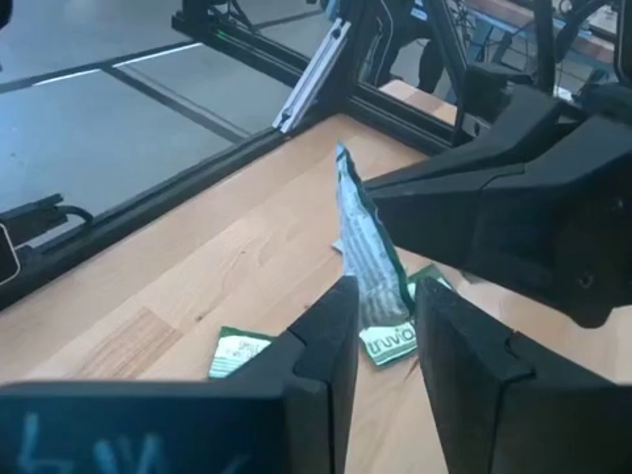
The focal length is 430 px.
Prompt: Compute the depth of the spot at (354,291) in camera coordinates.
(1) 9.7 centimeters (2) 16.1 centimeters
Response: 1

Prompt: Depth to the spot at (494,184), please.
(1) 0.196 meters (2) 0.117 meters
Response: 2

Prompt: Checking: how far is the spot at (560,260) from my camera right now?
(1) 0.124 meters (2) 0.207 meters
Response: 1

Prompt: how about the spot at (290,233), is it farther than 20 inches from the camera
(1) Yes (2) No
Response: 2

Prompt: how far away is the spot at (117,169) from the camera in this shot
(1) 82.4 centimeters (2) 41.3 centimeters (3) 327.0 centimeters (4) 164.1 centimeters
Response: 4

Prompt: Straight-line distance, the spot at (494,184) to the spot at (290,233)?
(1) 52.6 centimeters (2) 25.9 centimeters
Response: 2

